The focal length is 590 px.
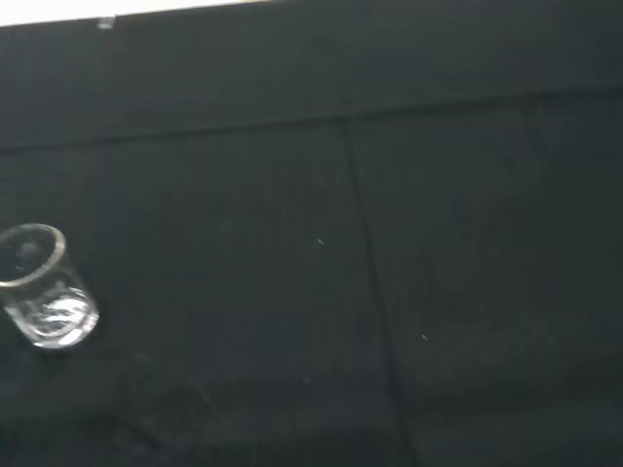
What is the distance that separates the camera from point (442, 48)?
2.803ft

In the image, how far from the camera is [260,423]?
0.476m

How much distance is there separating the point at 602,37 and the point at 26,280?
2.637 ft

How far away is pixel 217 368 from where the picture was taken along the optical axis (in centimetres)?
51.3

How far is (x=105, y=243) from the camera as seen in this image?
622 millimetres

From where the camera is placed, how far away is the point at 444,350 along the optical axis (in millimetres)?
513

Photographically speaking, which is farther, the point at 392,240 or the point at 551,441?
the point at 392,240

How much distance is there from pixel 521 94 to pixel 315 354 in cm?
45.9

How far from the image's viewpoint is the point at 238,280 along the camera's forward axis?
1.896 feet

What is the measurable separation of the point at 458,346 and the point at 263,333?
0.171 m

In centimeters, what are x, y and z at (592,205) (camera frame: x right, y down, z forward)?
(28.9, -3.0, 62.4)

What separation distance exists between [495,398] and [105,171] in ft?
1.621

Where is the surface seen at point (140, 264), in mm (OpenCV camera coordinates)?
(-174, 30, 599)

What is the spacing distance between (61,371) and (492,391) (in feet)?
1.194

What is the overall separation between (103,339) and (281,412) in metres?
0.180

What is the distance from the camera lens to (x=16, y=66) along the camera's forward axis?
877 millimetres

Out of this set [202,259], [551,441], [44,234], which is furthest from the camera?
[202,259]

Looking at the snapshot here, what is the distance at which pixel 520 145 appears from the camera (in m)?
0.697

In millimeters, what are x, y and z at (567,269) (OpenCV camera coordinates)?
(239, 34, 567)

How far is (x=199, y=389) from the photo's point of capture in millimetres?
500

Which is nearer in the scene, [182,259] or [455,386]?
[455,386]

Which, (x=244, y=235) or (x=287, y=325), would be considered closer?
(x=287, y=325)

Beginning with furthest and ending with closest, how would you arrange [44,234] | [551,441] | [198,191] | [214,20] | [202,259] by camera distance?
1. [214,20]
2. [198,191]
3. [202,259]
4. [44,234]
5. [551,441]
